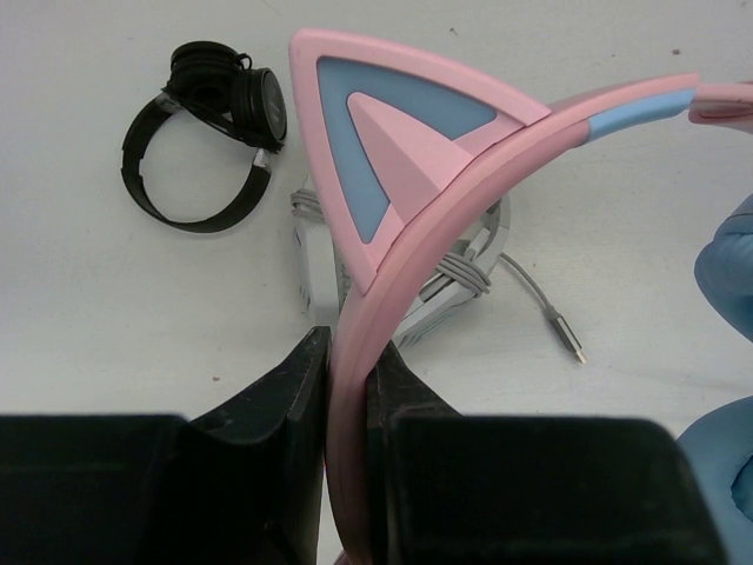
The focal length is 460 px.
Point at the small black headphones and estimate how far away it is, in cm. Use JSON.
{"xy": [213, 82], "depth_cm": 40.5}
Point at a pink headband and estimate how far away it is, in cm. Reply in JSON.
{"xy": [440, 165], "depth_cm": 9.7}
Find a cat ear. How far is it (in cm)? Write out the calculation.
Position in the image: (395, 117)
Opposite edges: (295, 36), (443, 188)
Size in pixels = sqrt((443 - 295)**2 + (188 - 36)**2) = 212 px
Real size ~ 4.1 cm
Depth = focal length * real size / size in pixels = 460 * 4.1 / 212 = 8.9 cm
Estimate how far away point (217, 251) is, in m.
0.455
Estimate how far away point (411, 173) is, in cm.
9.7
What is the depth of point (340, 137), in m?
0.095
